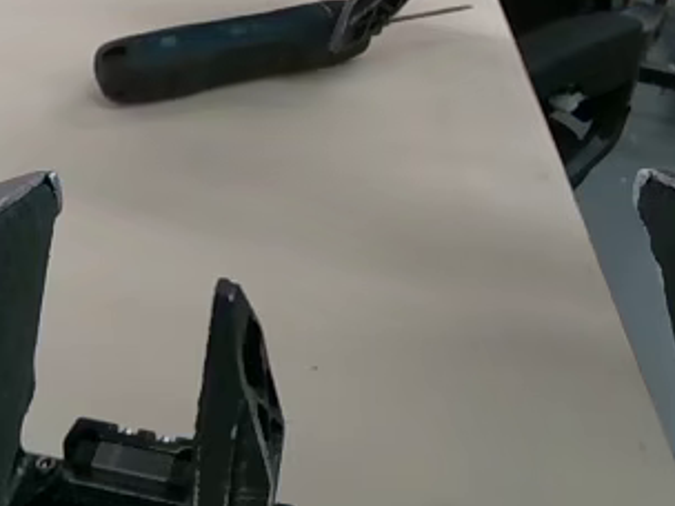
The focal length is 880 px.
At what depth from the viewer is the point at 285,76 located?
51.9cm

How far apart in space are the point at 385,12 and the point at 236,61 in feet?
0.292

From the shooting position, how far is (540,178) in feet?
1.508

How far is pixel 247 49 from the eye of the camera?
0.475 m

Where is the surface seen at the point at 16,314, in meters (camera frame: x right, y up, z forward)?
(-0.032, -0.006, 0.086)

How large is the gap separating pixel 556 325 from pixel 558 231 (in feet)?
0.219

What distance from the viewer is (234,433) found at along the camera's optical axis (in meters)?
0.166

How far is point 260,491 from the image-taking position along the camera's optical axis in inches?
7.03

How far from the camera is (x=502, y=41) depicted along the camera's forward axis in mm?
592

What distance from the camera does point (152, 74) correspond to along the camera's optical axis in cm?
45.5

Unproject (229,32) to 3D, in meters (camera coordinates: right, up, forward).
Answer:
(-0.059, 0.122, 0.472)

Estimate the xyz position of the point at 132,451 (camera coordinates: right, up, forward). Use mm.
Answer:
(-50, -48, 218)

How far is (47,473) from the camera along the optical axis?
20.8 centimetres

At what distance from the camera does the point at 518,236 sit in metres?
0.417
